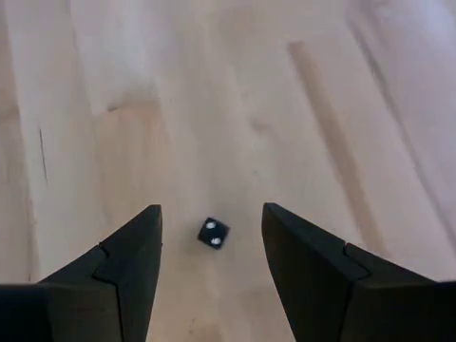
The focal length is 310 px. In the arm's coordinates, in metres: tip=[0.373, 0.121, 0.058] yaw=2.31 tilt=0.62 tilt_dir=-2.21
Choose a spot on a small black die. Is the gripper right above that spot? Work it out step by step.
Small black die: pixel (215, 229)
Spot straight below the gripper: (225, 233)
Offset right in the image: about -0.006 m
Offset up in the image: about 0.003 m
Image right, in the arm's axes = (cos(yaw), sin(yaw)) = (cos(2.31), sin(2.31)) = (-0.674, 0.739)
Image up, in the arm's axes = (-sin(yaw), cos(yaw)) = (-0.739, -0.674)
Move = offset right * image right + offset up * image up = -0.006 * (-0.674, 0.739) + 0.003 * (-0.739, -0.674) = (0.002, -0.006) m
Target = tip + move = (0.373, 0.121) + (0.002, -0.006) = (0.375, 0.115) m
Length of the move = sqrt(0.002^2 + (-0.006)^2) = 0.006 m
Lined up (within 0.02 m)? 0.006 < 0.02, so yes
